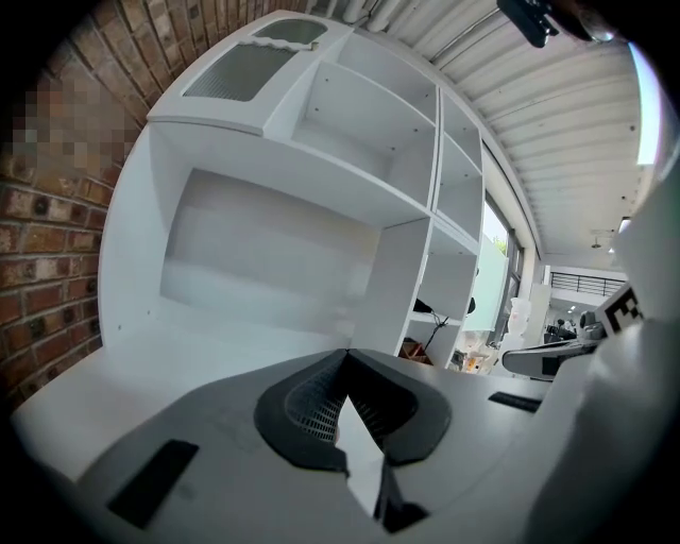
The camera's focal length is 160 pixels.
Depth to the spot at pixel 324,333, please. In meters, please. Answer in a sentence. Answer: Looking through the camera, the spot at pixel 324,333 is about 0.636 m away.
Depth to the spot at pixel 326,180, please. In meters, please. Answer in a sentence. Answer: Looking through the camera, the spot at pixel 326,180 is about 0.331 m away.
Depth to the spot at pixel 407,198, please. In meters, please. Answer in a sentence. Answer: Looking through the camera, the spot at pixel 407,198 is about 0.325 m away.
